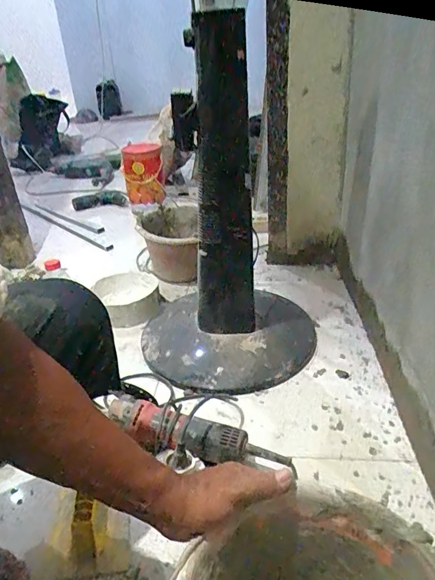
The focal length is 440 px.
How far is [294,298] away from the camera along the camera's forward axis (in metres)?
1.111

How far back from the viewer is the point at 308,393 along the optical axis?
0.824 m

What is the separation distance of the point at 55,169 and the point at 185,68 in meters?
1.352

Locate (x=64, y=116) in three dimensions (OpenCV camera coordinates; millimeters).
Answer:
(-872, -987, 2497)

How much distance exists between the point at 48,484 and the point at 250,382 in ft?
1.261

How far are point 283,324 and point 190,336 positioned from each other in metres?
0.204

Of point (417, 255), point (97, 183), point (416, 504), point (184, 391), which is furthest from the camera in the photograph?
point (97, 183)

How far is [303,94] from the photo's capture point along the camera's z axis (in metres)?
1.003

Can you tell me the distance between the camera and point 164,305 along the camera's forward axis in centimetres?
110.9

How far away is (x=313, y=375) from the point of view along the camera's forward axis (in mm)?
859

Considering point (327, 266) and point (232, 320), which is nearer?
point (232, 320)

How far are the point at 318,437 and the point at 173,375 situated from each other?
0.305 m

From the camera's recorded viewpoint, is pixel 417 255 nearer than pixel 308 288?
Yes

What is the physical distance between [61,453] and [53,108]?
258.6 centimetres

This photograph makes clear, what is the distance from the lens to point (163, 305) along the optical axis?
1.109m

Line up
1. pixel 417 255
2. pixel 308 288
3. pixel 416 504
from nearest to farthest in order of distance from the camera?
pixel 416 504 → pixel 417 255 → pixel 308 288

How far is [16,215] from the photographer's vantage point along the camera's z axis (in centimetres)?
125.5

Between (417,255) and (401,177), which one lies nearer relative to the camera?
(417,255)

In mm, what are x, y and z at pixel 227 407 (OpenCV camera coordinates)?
(18, 216, 806)

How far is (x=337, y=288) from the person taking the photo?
3.656 feet

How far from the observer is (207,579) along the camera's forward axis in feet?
1.428

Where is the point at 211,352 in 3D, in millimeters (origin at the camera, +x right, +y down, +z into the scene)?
(-11, 128, 902)

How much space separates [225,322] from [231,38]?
56.8 cm
